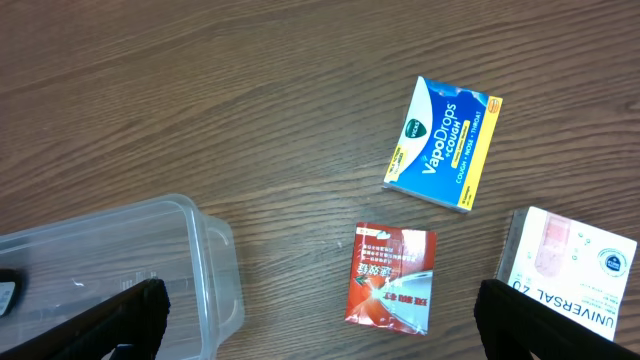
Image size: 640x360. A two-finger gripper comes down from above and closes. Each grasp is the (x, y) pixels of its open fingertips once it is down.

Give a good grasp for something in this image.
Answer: [[340, 267], [438, 282]]

